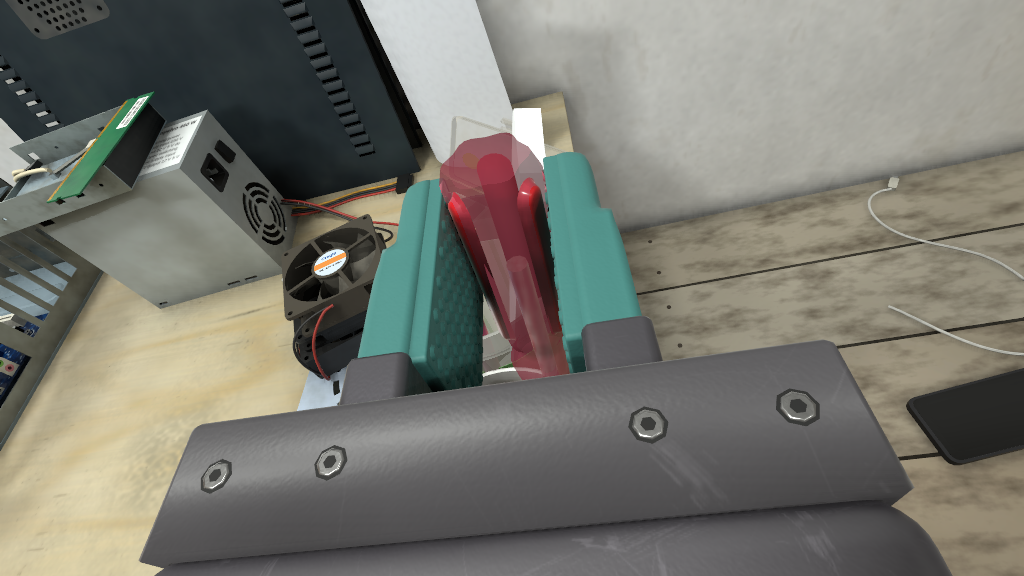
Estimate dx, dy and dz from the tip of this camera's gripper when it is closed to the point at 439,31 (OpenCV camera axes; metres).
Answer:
(-0.058, -0.191, 0.264)

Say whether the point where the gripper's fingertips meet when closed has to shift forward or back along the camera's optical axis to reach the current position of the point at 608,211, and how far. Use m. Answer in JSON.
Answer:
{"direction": "back", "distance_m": 0.033}

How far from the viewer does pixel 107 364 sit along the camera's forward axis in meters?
0.490

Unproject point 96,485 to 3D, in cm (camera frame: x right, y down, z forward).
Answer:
(-34.6, 16.4, 40.4)

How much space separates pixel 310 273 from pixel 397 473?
38.4 cm

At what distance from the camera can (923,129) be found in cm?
63.1

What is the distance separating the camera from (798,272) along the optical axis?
2.094 ft

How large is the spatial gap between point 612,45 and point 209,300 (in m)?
0.507

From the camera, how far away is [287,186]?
556 millimetres

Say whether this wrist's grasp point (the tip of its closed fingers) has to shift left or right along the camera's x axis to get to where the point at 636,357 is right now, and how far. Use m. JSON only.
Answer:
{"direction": "right", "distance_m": 0.019}

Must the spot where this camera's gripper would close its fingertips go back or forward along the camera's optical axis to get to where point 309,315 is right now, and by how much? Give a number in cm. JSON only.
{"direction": "forward", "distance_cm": 24.6}

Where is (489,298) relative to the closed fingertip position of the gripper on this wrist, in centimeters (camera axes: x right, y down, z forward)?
(-0.5, 2.0, 0.1)

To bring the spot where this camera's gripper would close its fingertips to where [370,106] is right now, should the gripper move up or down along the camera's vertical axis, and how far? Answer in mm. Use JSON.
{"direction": "up", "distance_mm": 167}

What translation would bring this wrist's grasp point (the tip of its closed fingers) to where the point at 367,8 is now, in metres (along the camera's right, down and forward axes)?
(-0.122, -0.220, 0.282)

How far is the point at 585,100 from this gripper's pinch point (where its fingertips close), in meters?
0.501

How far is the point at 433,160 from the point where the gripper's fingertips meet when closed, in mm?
446

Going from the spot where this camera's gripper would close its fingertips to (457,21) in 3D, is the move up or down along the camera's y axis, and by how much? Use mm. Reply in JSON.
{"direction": "up", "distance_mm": 192}

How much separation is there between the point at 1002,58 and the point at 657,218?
418mm

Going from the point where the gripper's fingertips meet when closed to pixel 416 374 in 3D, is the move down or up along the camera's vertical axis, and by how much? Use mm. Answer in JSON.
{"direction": "down", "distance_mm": 33}

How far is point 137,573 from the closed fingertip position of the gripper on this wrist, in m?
0.411
